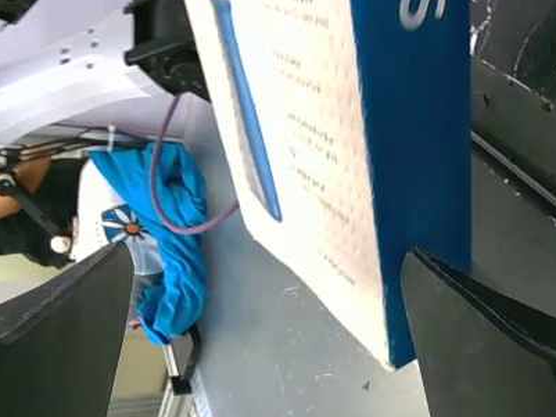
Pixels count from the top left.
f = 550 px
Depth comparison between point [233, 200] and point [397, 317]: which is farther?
point [233, 200]
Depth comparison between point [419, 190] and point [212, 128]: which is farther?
point [212, 128]
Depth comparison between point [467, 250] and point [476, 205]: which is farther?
point [476, 205]
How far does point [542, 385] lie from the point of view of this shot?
roughly 7.4 centimetres
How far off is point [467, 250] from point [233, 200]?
roughly 46.7 centimetres
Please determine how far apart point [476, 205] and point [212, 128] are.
roughly 45.5 centimetres
